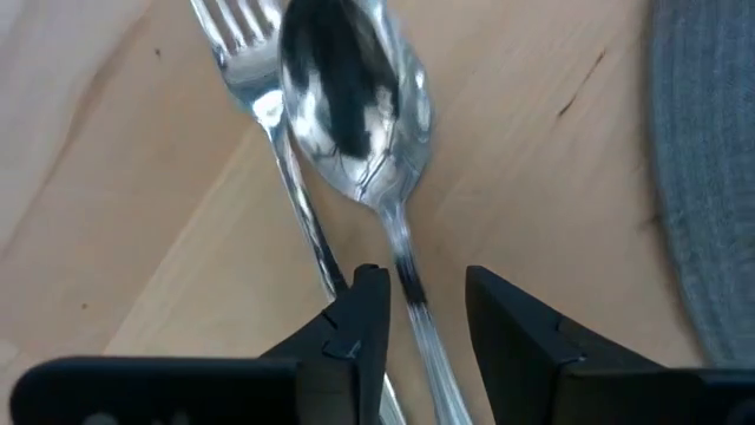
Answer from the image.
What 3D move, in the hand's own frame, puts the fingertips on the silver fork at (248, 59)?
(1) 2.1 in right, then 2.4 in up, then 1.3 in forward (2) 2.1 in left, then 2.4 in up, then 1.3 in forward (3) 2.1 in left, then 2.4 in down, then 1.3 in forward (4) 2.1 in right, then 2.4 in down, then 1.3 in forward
(2)
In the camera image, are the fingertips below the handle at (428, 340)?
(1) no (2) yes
(1)
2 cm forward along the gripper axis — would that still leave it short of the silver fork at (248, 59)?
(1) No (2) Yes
(2)
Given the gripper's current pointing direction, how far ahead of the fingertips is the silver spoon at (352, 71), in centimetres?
2.0 cm
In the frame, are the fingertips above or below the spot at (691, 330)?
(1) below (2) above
(2)
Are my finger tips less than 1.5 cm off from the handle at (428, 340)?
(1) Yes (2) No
(2)
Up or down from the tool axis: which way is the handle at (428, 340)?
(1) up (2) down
(2)
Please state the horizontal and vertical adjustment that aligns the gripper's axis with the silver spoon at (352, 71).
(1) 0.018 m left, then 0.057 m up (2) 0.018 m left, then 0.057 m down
(1)
